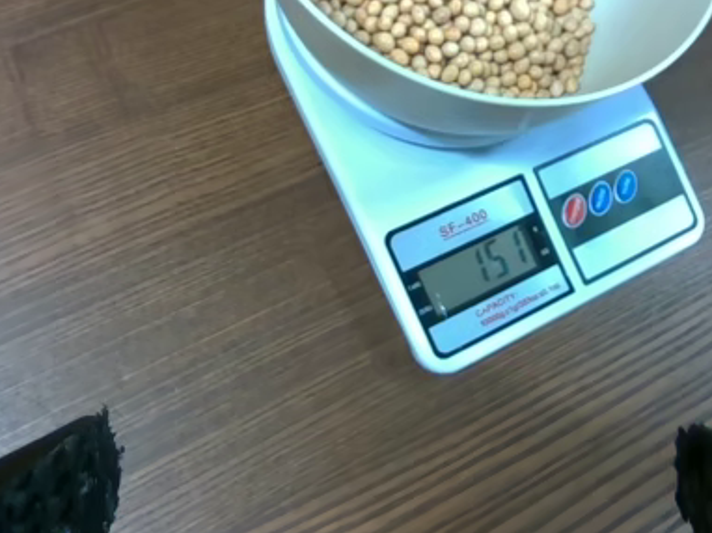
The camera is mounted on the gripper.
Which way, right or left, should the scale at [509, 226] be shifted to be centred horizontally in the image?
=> Left
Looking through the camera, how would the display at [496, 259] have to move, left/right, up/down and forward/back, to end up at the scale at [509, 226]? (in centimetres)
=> 0.6cm to the right, 1.4cm up, 0.3cm forward
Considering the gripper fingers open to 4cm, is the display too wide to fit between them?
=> No
